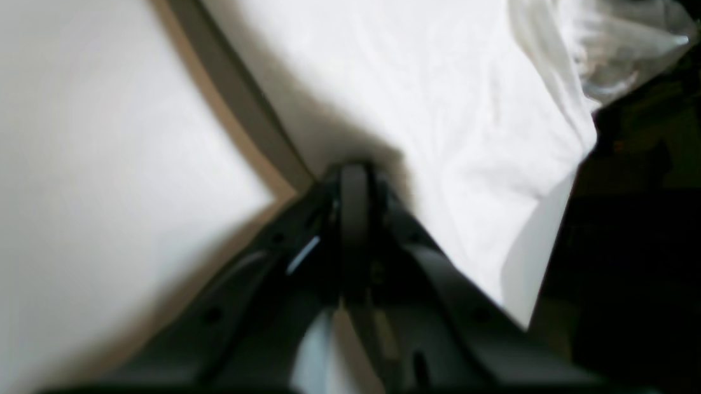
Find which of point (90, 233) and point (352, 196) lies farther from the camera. Between point (90, 233) and point (352, 196), the greater distance from the camera belongs to point (352, 196).
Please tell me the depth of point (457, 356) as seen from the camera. The estimated depth of point (457, 356) from the camera is 5.9 centimeters.
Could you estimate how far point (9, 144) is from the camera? Seen from the camera, point (9, 144) lies at a depth of 7.8 centimeters.
